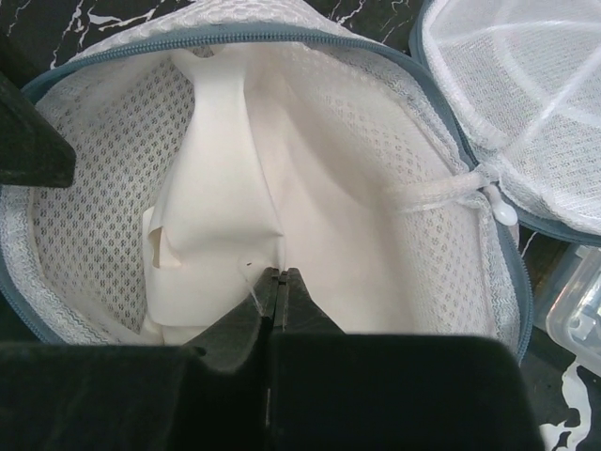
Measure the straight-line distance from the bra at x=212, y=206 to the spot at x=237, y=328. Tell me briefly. They're about 58 mm apart.
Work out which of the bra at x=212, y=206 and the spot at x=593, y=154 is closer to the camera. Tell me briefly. The bra at x=212, y=206 is nearer.
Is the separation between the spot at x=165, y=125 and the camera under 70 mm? No
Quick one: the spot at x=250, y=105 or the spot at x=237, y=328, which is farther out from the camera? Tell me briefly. The spot at x=250, y=105 is further away.
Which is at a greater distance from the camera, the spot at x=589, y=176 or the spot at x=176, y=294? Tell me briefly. The more distant is the spot at x=589, y=176.
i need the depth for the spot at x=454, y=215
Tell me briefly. Maybe 140 mm.
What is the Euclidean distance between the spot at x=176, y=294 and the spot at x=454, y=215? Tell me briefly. Somewhere around 101 mm.
